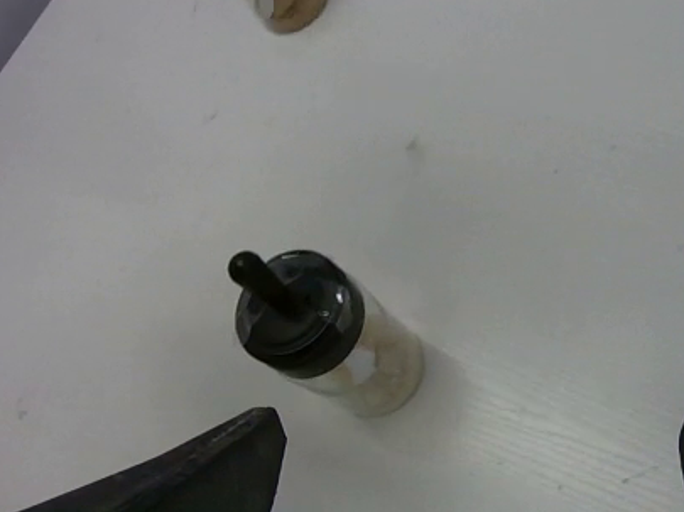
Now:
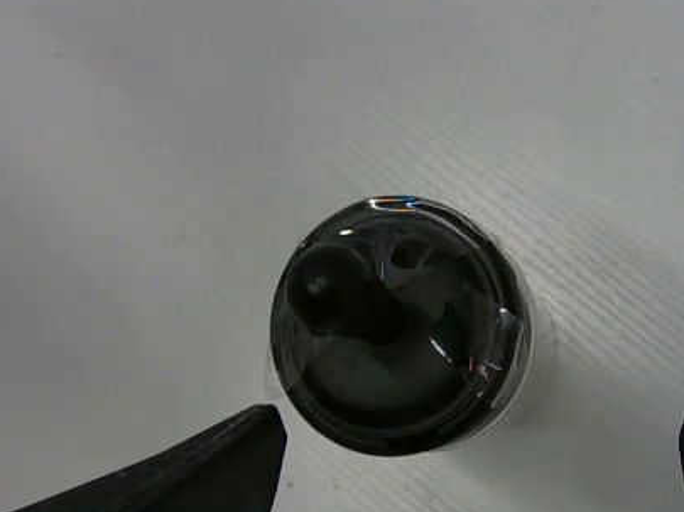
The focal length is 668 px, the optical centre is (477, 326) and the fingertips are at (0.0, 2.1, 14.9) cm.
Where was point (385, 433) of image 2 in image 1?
[292, 348]
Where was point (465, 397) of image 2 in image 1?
[320, 323]
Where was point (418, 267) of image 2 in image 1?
[297, 275]
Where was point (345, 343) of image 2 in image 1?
[268, 313]
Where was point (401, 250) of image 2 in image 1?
[288, 270]
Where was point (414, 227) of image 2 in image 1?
[295, 261]
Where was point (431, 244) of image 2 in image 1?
[302, 265]
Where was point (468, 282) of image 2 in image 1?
[319, 276]
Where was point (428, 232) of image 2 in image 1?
[300, 261]
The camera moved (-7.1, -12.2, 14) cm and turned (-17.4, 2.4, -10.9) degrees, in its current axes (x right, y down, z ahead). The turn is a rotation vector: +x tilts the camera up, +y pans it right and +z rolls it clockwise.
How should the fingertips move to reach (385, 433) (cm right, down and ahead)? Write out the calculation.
Same point in image 1: (292, 348)
Lens distortion: small
Without the rotation = (292, 348) rotated by (17.4, -2.4, 10.9) degrees = (271, 100)
Disparity in y = 100 - 433 = -333 px
Pixels from centre = 100 - 326 = -226 px
Depth = (focal length · move down - pixels from centre · move ahead) / disparity = (668 · (-12.2) - (-226) · 14) / (-333) = (-8149.6 - (-3164)) / (-333) = -4985.6 / (-333) = 15.0 cm
Right of the camera = (x - centre x) · depth / focal length = (385 - 477) · 15.0 / 668 = -2.1 cm
Down from the camera = (y - centre y) · depth / focal length = (433 - 326) · 15.0 / 668 = 2.4 cm
From the fingertips = (right, down, depth) - fingertips = (-2.1, 2.4, 15.0) - (0.0, 2.1, 14.9) = (-2.1, 0.3, 0.1) cm
Between the fingers? maybe
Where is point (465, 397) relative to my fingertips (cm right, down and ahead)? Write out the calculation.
Same point in image 1: (320, 323)
Lens distortion: small
Without the rotation = (320, 323) rotated by (17.4, -2.4, 10.9) degrees = (304, 78)
Disparity in y = 78 - 397 = -319 px
Pixels from centre = 78 - 326 = -248 px
Depth = (focal length · move down - pixels from centre · move ahead) / disparity = (668 · (-12.2) - (-248) · 14) / (-319) = (-8149.6 - (-3472)) / (-319) = -4677.6 / (-319) = 14.7 cm
Right of the camera = (x - centre x) · depth / focal length = (465 - 477) · 14.7 / 668 = -0.3 cm
Down from the camera = (y - centre y) · depth / focal length = (397 - 326) · 14.7 / 668 = 1.6 cm
From the fingertips = (right, down, depth) - fingertips = (-0.3, 1.6, 14.7) - (0.0, 2.1, 14.9) = (-0.3, -0.5, -0.2) cm
Between the fingers? yes
